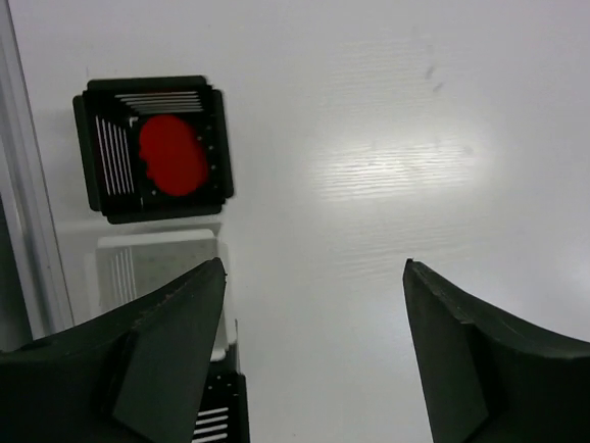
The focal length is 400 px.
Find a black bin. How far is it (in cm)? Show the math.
Position in the image: (153, 215)
Opposite edges: (82, 154), (227, 139)
Apparent size = sqrt((227 - 82)^2 + (154 - 139)^2) = 146 px
True size: about 8.4 cm
Distance from the camera = focal length * true size / apparent size = 400 * 8.4 / 146 = 23.0 cm
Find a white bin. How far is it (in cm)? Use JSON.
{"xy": [143, 261], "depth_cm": 25.9}
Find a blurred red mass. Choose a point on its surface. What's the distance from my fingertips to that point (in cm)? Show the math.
Where the fingertips would meet: at (312, 270), depth: about 14.9 cm
Blurred red mass: at (171, 156), depth: about 29.9 cm
Ahead = object depth - fingertip depth = 29.9 - 14.9 = 15.0 cm
Right of the fingertips: about -11.2 cm
Down from the fingertips: about -6.7 cm
Straight-line distance = sqrt(ahead^2 + right^2 + down^2) = sqrt(15.0^2 + (-11.2)^2 + (-6.7)^2) = 19.9 cm
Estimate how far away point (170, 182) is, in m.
0.29
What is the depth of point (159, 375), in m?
0.10
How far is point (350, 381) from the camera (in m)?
0.40
